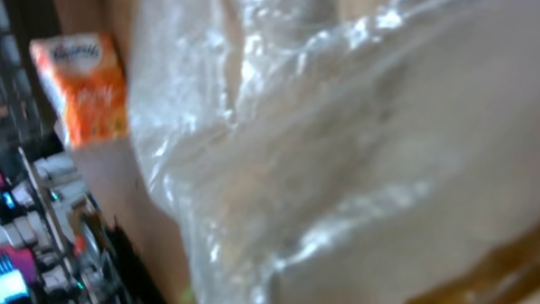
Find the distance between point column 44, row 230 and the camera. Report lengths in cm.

I'd estimate 249 cm.

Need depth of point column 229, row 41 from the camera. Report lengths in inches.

Maybe 6 in.

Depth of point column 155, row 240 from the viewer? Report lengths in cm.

About 36 cm.

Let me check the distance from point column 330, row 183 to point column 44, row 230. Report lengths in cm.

Best guess: 285 cm.

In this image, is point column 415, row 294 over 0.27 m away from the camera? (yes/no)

no

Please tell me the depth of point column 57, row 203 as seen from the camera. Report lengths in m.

Somewhere near 2.59 m.

